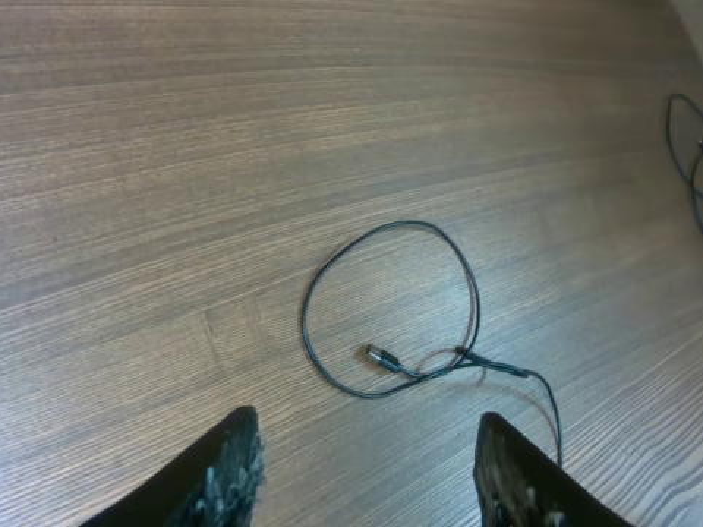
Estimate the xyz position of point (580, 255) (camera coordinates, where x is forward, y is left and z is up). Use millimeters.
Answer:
(534, -264, 9)

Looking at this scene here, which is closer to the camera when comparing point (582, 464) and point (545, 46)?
point (582, 464)

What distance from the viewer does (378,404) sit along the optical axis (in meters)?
0.379

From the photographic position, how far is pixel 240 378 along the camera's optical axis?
0.341 metres

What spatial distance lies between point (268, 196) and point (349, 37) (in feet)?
0.661

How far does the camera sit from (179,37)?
15.51 inches

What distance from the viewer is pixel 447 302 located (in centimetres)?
43.5

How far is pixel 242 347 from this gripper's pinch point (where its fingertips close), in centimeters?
26.7

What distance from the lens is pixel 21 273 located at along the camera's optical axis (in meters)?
0.304

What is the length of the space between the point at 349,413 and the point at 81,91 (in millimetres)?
309

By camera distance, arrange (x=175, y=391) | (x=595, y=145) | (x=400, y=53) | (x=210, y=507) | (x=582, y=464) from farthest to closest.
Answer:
(x=595, y=145) → (x=400, y=53) → (x=582, y=464) → (x=175, y=391) → (x=210, y=507)

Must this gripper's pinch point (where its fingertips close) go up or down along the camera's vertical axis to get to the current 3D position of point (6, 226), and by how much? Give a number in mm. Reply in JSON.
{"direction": "up", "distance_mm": 58}

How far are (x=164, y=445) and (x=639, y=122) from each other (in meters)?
0.726

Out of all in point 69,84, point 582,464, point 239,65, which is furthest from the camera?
point 582,464

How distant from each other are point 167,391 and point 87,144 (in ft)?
0.597

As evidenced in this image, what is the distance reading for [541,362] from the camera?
46.4 cm

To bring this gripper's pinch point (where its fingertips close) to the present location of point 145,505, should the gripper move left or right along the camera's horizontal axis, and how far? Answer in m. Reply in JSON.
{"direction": "left", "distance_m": 0.029}

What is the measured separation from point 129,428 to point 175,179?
0.578 feet

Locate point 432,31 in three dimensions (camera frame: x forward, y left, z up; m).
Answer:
(0.528, -0.092, 0.261)

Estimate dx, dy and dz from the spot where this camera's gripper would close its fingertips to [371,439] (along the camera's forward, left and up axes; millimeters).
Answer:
(274, -12, -104)

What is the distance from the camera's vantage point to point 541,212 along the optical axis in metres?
0.524

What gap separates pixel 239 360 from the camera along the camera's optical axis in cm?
34.4

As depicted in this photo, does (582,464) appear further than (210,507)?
Yes

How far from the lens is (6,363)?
0.288 meters

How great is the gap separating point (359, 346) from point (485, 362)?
0.128 meters

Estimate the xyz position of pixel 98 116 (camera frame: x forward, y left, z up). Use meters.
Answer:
(0.350, 0.182, 0.106)

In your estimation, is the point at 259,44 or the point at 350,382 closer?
the point at 350,382
